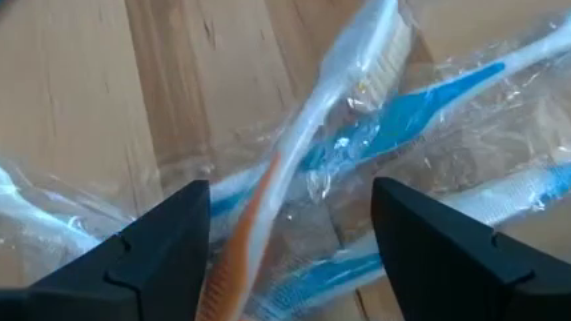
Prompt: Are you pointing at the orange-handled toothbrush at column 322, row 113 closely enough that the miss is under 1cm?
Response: No.

